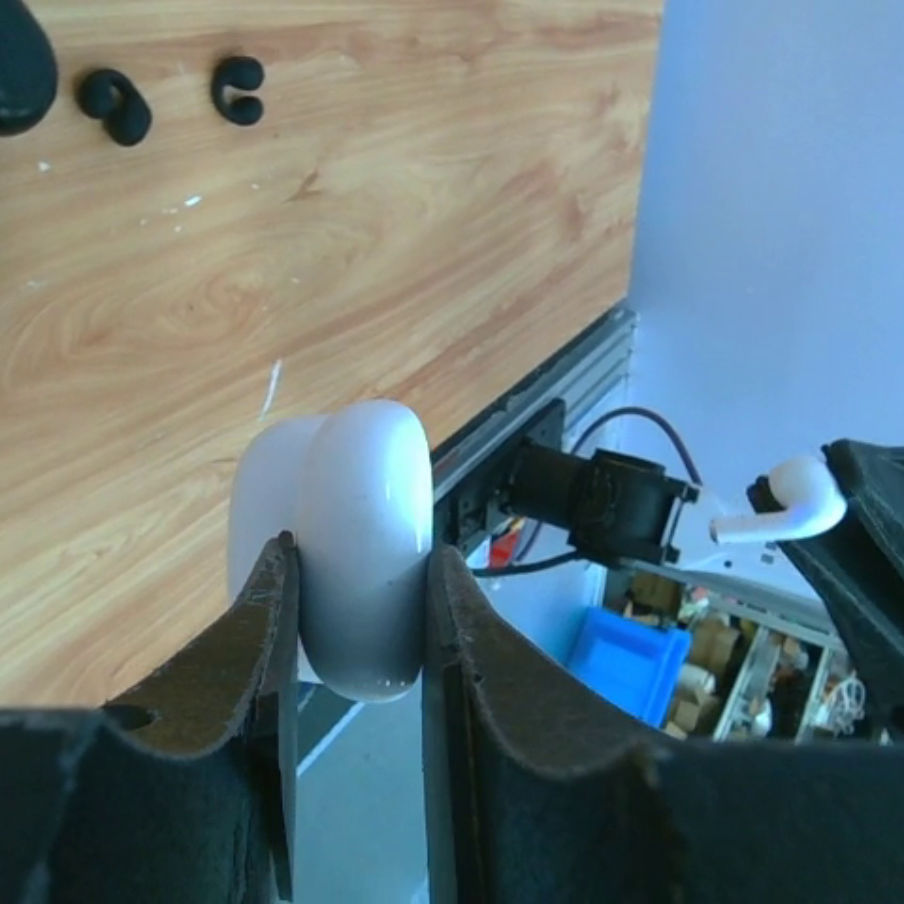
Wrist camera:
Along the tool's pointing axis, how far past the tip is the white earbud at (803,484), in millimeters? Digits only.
34
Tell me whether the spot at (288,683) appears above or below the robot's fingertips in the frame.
below
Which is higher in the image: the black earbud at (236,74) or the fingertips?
the black earbud at (236,74)
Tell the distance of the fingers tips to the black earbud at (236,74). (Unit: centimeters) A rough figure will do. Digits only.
25
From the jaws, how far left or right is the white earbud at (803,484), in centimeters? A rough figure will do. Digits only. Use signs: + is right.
10
